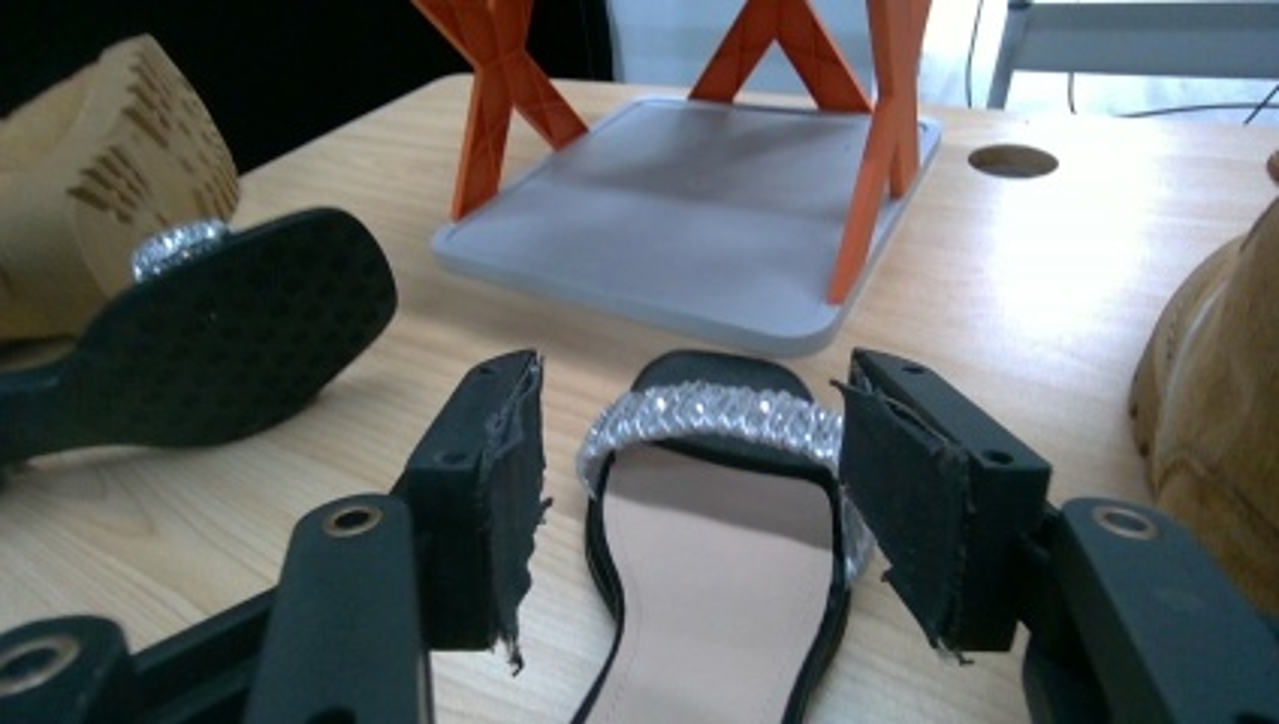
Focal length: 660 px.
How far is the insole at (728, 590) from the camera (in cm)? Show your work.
Real size ≈ 5.8 cm
Edge pixels: (623, 583), (824, 597)
Size in pixels = sqrt((824 - 623)^2 + (597 - 583)^2) = 201 px
Depth = focal length * real size / size in pixels = 660 * 5.8 / 201 = 19.0 cm
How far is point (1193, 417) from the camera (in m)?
0.141
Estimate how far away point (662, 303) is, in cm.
31.4
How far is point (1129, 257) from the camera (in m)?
0.315
